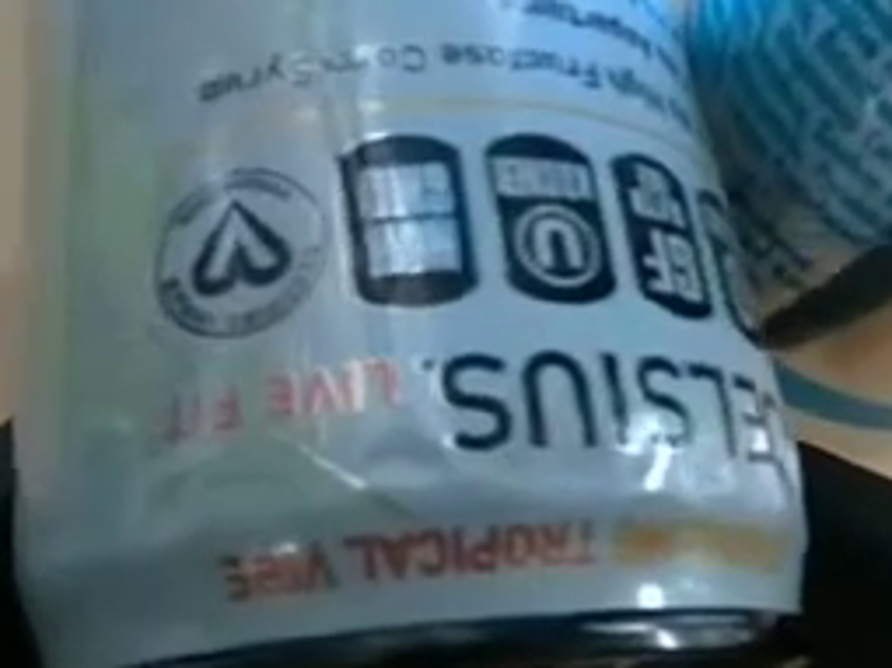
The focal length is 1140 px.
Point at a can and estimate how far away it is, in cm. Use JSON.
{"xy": [407, 501], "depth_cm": 6.2}
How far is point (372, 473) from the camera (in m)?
0.062
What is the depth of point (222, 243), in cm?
6.8
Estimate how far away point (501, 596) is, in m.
0.062
